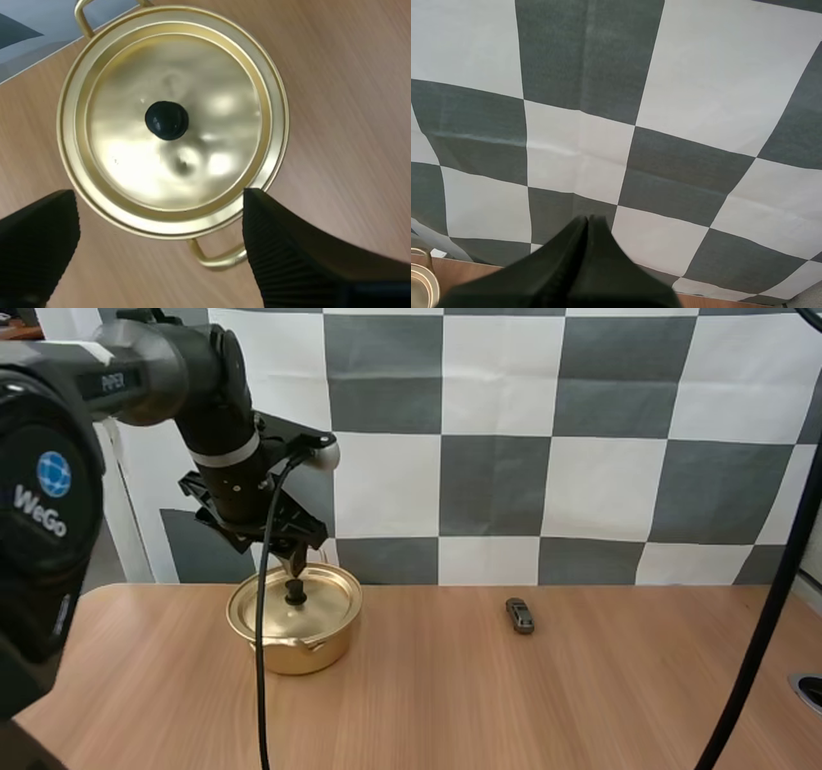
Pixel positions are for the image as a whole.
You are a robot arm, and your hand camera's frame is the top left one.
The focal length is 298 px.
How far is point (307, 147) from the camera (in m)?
0.276
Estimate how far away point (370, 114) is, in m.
0.276
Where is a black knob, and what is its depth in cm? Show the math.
Position in the image: (167, 120)
Endpoints: (144, 120), (189, 120)
Span in pixels = 189 − 144 = 45 px
Physical span ≈ 3.0 cm
Depth = focal length × physical span / span in pixels = 298 × 3.0 / 45 = 19.9 cm
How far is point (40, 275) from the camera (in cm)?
9.0
